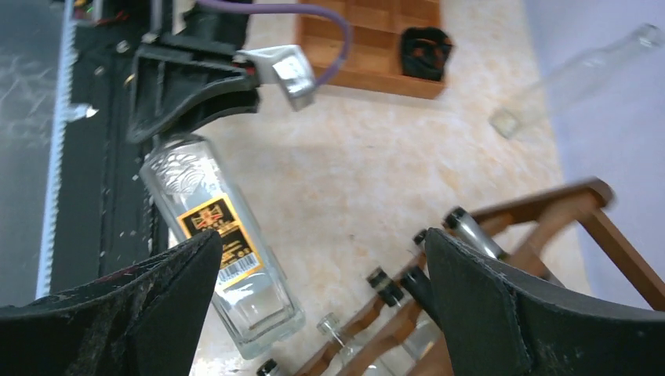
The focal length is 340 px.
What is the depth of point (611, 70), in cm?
44.5
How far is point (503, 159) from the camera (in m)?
0.62
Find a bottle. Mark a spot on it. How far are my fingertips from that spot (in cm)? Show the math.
Where the fingertips would meet: pixel (323, 237), depth ≈ 14.9 cm
Bottle: pixel (199, 200), depth ≈ 29.5 cm
Forward = object depth − fingertip depth = 29.5 − 14.9 = 14.6 cm
Right of the fingertips ≈ -11.2 cm
Down from the fingertips ≈ -1.2 cm
Total distance = √(forward² + right² + down²) = √(14.6² + (-11.2)² + (-1.2)²) = 18.4 cm
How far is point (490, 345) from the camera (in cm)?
9.1
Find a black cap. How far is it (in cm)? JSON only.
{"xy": [453, 218], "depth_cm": 41.5}
